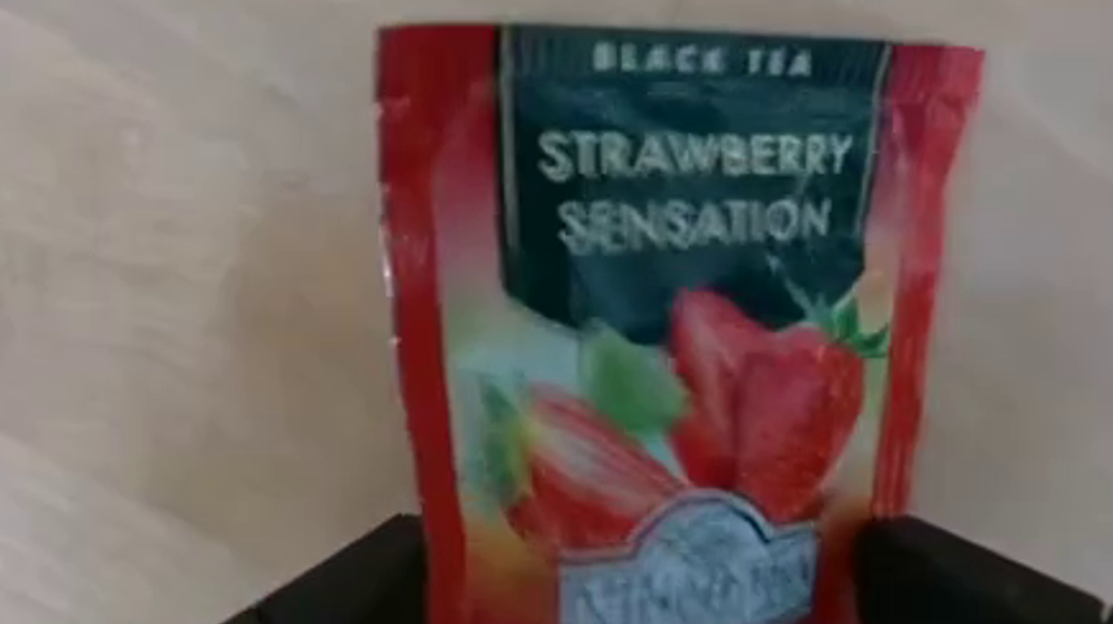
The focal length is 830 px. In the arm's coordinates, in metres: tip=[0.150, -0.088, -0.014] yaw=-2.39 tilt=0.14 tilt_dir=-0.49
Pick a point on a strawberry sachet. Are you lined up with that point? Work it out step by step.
Strawberry sachet: pixel (671, 336)
Where the gripper would land: (649, 531)
Offset right in the image ≈ 0.001 m
Offset up in the image ≈ 0.029 m
Image right, in the arm's axes = (cos(yaw), sin(yaw)) = (cos(-2.39), sin(-2.39)) = (-0.731, -0.683)
Image up, in the arm's axes = (-sin(yaw), cos(yaw)) = (0.683, -0.731)
Move = offset right × image right + offset up × image up = 0.001 × (-0.731, -0.683) + 0.029 × (0.683, -0.731) = (0.019, -0.022) m
New position = tip + move = (0.150, -0.088) + (0.019, -0.022) = (0.169, -0.110) m
Distance to move = √(0.019² + (-0.022)²) = 0.029 m
Lined up (within 0.02 m)? 0.029 ≥ 0.02, so no
